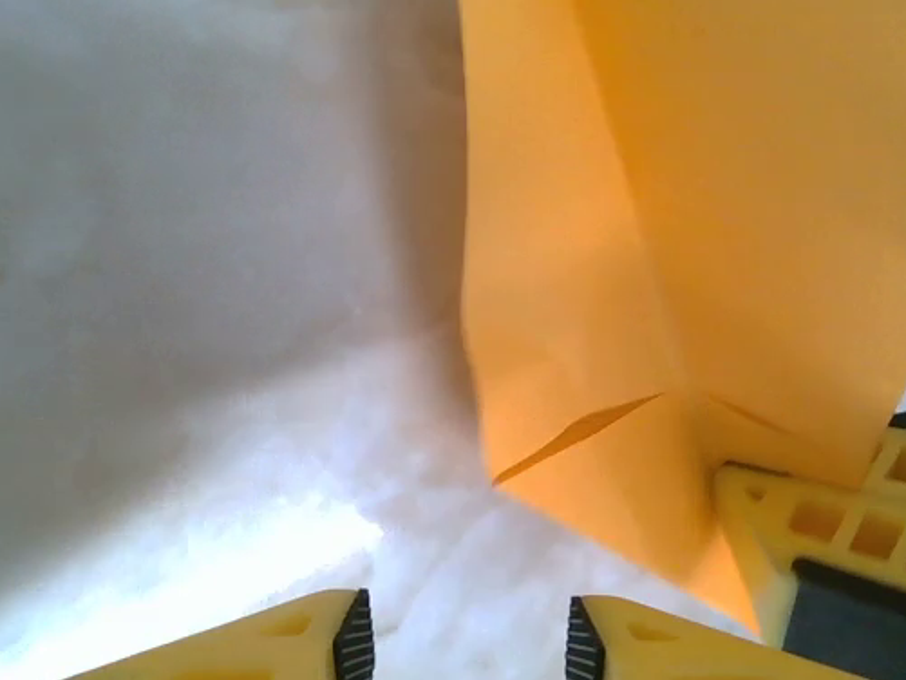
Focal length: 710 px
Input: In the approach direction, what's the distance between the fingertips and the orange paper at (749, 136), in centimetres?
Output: 4.6 cm
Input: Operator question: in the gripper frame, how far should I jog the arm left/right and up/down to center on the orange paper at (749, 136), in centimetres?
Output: 4.3 cm to the right; 5.6 cm up
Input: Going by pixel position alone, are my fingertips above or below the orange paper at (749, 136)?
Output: below
